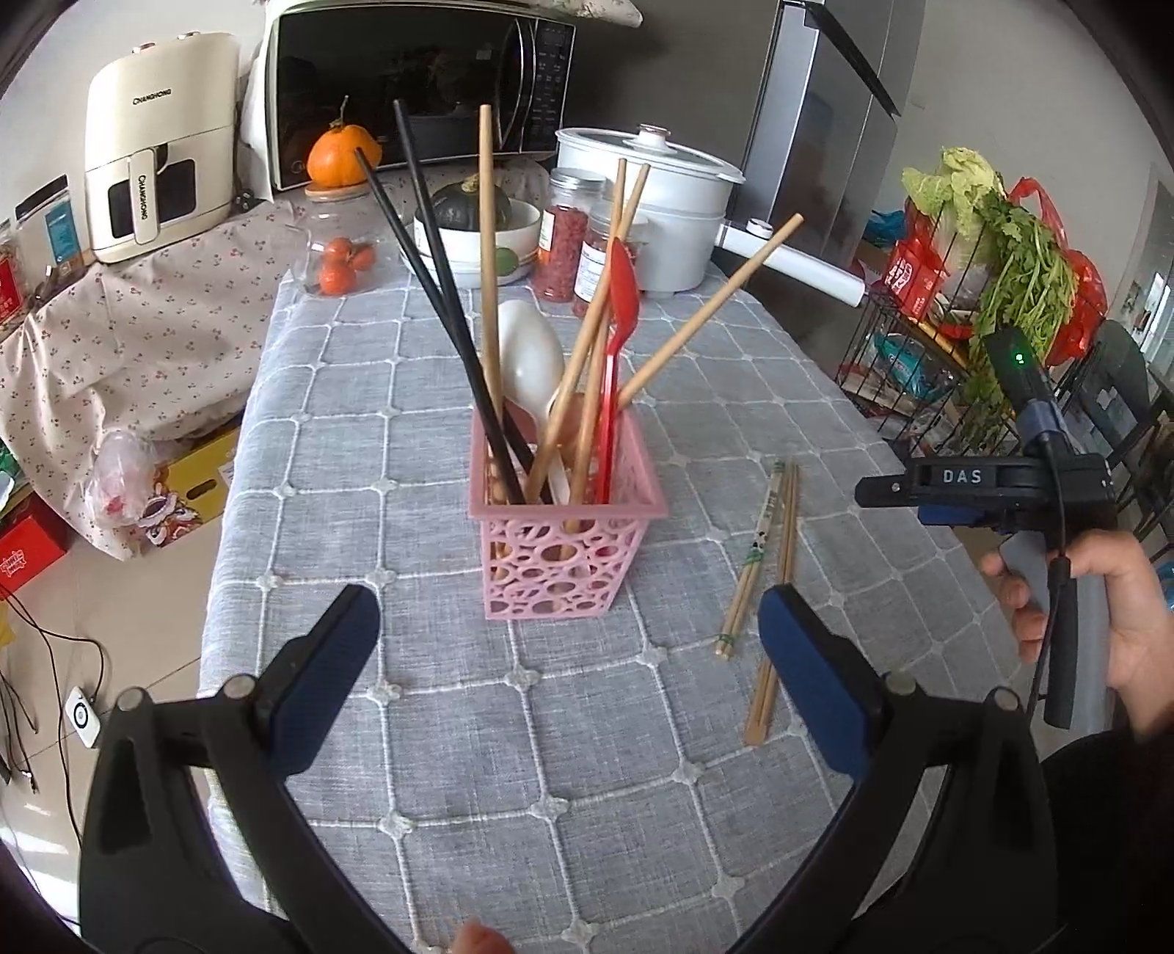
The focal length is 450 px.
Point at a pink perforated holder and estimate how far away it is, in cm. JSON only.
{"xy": [544, 568], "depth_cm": 19.5}
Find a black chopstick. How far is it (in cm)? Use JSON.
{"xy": [470, 362], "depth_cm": 16.9}
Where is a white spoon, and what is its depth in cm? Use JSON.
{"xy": [532, 352], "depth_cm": 19.6}
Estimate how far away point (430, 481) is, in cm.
28.6
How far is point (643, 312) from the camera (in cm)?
48.0
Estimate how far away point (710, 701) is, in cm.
20.7
